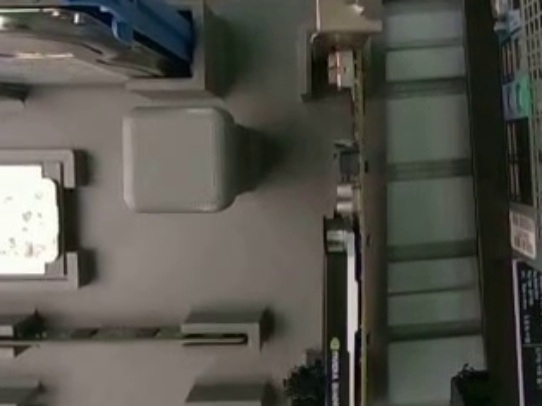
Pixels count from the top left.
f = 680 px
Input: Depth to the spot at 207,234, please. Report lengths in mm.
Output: Somewhere near 331mm.
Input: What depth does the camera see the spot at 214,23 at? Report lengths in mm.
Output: Estimated at 302mm.
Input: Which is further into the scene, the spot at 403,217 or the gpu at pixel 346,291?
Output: The spot at 403,217 is the farther one.
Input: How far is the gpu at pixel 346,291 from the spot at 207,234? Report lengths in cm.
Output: Roughly 10.1cm in a straight line.
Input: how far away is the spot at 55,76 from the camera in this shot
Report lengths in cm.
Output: Roughly 29.0cm from the viewpoint.
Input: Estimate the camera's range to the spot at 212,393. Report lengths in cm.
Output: Roughly 32.4cm from the viewpoint.
